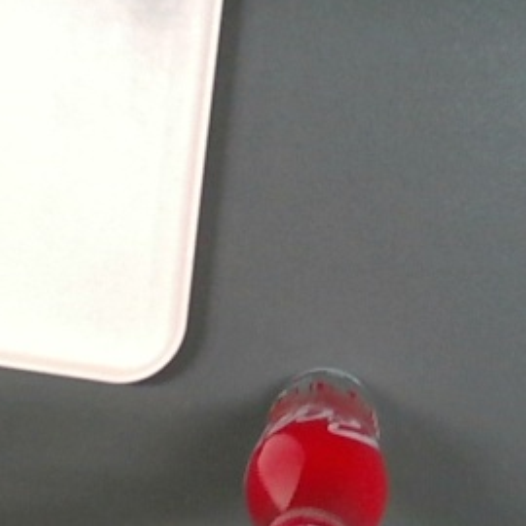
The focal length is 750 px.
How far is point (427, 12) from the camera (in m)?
0.349
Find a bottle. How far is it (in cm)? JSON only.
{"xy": [316, 476], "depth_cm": 24.5}
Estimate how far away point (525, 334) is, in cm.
36.4
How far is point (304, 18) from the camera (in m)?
0.354
